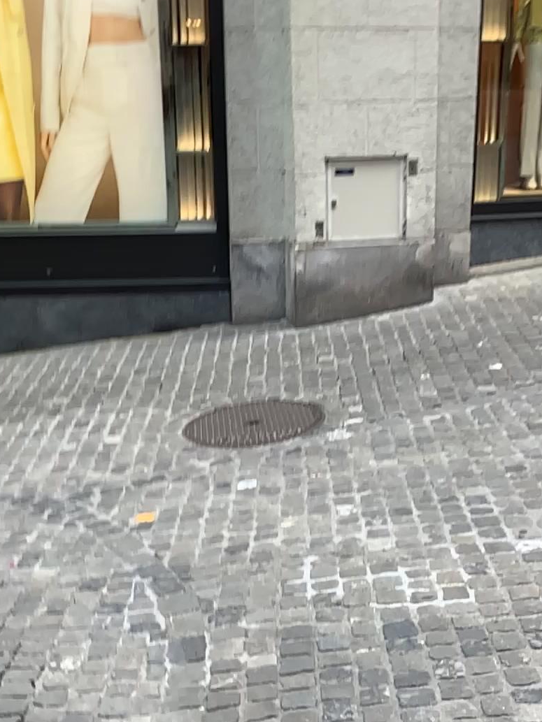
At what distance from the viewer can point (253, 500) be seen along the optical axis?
14.6ft

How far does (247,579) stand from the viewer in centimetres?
371

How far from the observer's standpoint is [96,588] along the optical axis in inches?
146

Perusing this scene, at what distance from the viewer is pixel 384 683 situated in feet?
9.59

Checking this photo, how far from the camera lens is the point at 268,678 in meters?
3.03

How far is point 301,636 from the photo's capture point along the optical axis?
10.7 ft

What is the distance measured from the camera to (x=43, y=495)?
15.5 ft
